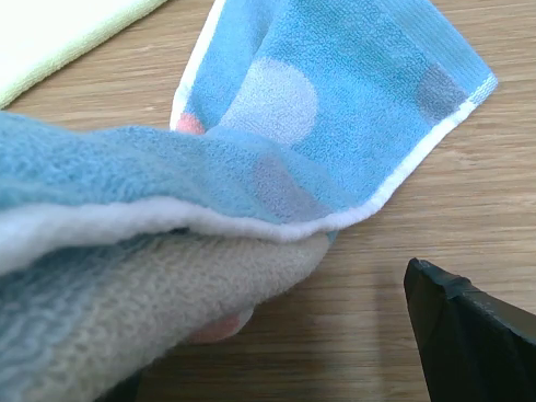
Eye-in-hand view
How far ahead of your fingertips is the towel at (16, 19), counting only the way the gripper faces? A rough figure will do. 0.18 m
